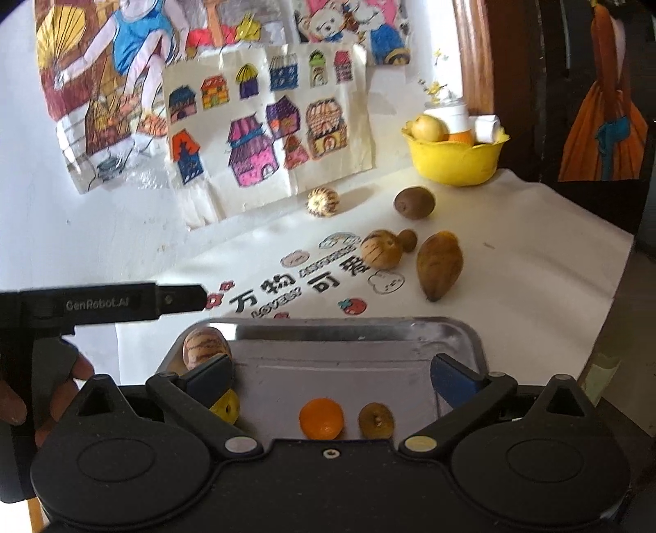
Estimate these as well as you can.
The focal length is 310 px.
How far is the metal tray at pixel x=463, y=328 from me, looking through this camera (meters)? 0.266 metres
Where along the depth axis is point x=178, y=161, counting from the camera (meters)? 0.386 metres
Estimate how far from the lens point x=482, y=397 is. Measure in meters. 0.073 metres
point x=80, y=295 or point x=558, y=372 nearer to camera point x=80, y=295
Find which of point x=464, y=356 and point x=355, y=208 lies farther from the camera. point x=355, y=208
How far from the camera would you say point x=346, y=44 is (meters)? 0.411 metres
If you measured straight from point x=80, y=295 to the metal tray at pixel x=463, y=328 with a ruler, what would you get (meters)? 0.292 metres
